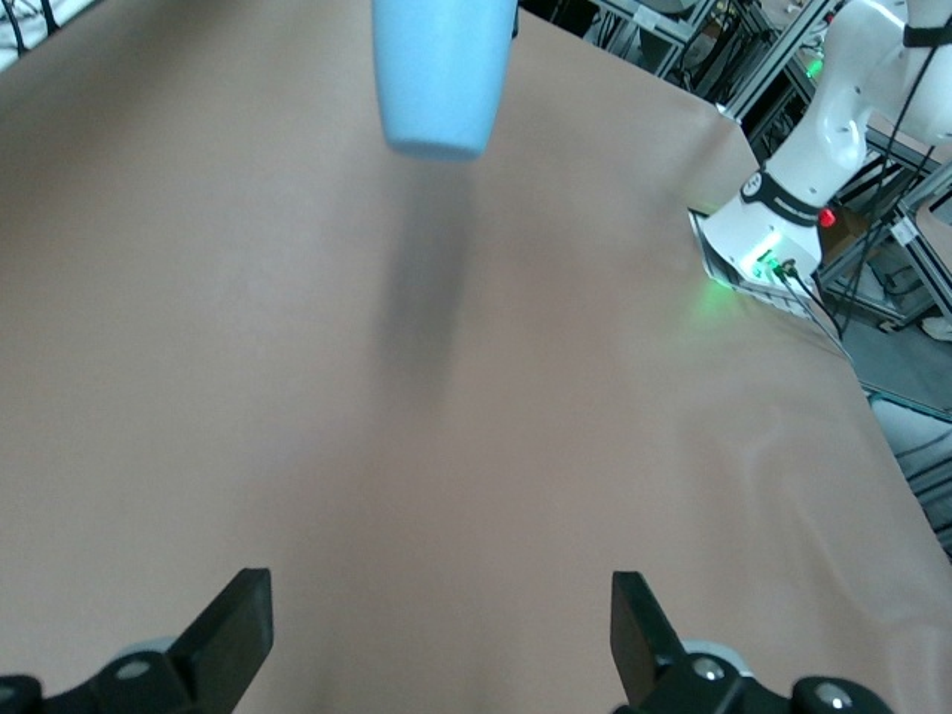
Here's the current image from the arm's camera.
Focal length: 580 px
- Which way and how far, horizontally and vertically, to line the fingers up with the light-blue cup?
A: left: 1 cm and up: 22 cm B: left: 1 cm and down: 22 cm
- A
- How far forward of the tool tip is the light-blue cup, along the tool axis?
A: 32 cm B: 18 cm
- B
